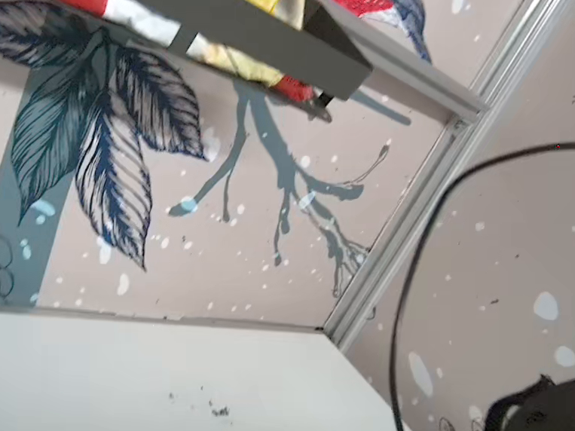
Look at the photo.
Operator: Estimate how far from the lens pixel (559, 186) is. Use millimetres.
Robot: 800
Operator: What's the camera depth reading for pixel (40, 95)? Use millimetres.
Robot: 474
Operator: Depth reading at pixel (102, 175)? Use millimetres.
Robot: 560
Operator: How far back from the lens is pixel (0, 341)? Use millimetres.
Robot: 466
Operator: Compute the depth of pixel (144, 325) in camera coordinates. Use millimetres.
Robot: 638
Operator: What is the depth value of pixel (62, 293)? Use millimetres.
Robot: 592
